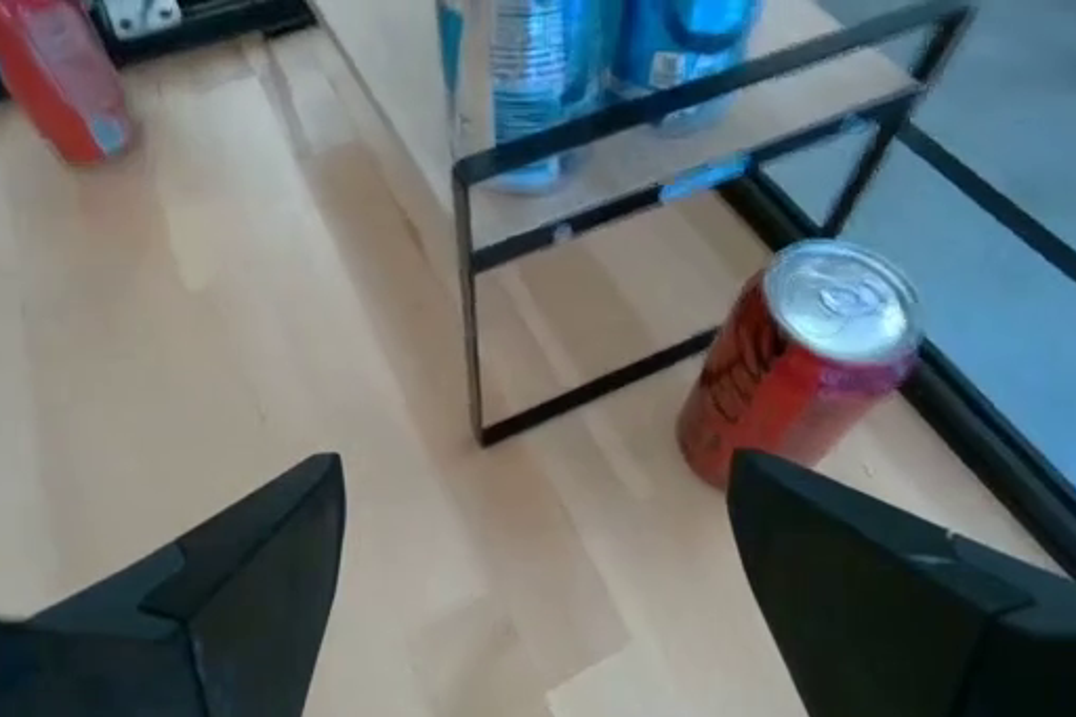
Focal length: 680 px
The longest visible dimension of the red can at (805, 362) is 12.9 cm.
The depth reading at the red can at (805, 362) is 24.2 cm.
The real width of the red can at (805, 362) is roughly 6.4 cm.
